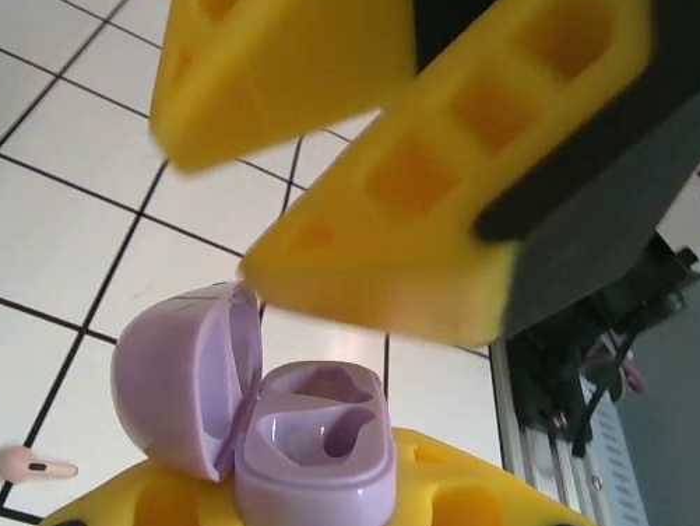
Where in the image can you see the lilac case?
(313,458)

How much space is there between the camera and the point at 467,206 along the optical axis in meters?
0.06

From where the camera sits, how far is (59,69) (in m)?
0.41

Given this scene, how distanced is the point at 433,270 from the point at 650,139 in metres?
0.03

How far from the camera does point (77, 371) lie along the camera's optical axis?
0.947 ft

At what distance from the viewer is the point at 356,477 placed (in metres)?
0.06

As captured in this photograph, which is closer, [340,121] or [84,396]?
[340,121]

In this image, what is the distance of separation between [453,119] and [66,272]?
0.31 meters

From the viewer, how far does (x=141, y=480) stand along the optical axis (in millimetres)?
68

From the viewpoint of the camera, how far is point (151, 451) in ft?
0.21

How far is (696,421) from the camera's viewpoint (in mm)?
563

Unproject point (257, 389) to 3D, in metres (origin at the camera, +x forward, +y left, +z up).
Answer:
(0.085, 0.014, -0.020)

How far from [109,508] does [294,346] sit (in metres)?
0.31

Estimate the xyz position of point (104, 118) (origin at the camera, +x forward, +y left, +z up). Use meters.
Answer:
(0.407, 0.188, 0.110)

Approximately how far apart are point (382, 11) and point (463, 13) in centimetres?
2.4

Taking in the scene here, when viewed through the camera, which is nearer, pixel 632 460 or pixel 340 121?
pixel 340 121

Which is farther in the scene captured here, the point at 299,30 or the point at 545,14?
the point at 299,30

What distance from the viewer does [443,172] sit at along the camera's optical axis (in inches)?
2.62
